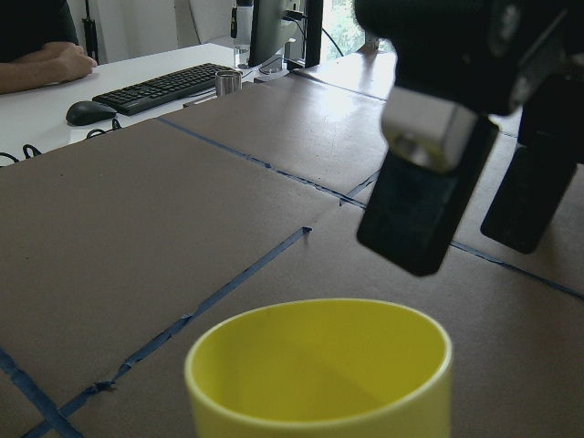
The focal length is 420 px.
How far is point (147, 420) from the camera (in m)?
0.299
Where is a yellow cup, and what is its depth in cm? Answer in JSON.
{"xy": [319, 374], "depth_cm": 16.4}
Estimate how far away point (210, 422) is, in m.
0.114
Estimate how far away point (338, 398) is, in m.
0.161
